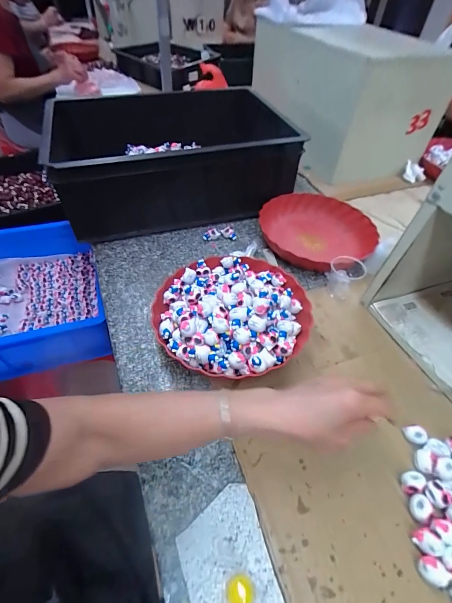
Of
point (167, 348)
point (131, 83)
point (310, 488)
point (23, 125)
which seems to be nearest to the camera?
point (310, 488)

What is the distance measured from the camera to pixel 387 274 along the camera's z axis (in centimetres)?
49.3

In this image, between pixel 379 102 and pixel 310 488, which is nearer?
pixel 310 488

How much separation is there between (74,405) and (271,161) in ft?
1.85

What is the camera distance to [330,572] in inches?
12.26

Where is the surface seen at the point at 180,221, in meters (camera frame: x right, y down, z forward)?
(-0.103, -0.183, 0.697)

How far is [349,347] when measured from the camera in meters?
0.51

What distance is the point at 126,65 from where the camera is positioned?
5.540 feet

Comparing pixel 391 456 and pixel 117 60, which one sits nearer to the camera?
pixel 391 456

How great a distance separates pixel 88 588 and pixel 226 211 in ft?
2.22

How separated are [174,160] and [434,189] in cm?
42.8

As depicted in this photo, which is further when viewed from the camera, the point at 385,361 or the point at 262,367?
the point at 385,361

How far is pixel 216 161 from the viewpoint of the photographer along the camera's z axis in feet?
1.97

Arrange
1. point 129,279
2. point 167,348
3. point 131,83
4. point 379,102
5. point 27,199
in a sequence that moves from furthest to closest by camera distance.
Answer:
point 131,83, point 27,199, point 379,102, point 129,279, point 167,348

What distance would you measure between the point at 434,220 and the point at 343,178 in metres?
0.55

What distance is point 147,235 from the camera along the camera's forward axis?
0.68 metres

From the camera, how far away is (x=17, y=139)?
1.60m

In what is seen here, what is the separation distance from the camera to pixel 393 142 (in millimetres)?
816

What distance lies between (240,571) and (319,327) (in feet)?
1.13

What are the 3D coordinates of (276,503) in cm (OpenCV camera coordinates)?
(5.7, 23.1, 35.0)

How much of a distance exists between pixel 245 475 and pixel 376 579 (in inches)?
6.26

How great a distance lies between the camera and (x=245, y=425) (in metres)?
0.31

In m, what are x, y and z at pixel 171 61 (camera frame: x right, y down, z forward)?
(-0.312, -1.383, 1.761)
